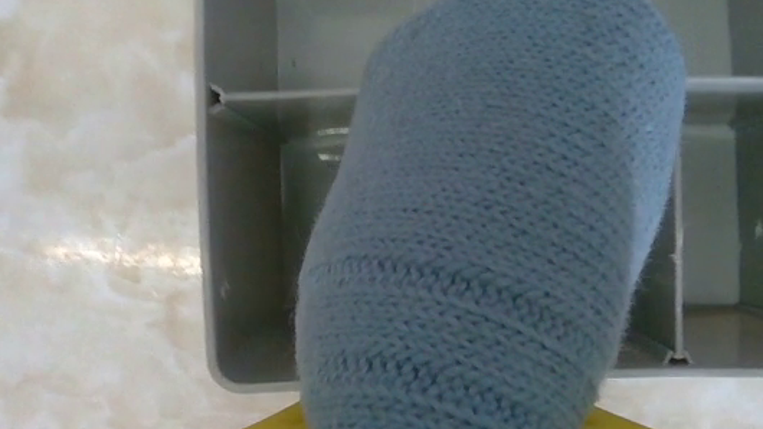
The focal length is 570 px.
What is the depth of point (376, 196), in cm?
6.6
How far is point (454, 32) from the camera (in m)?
0.071
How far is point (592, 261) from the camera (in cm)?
6.2
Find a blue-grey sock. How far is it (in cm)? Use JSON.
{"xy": [487, 225], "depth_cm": 6.0}
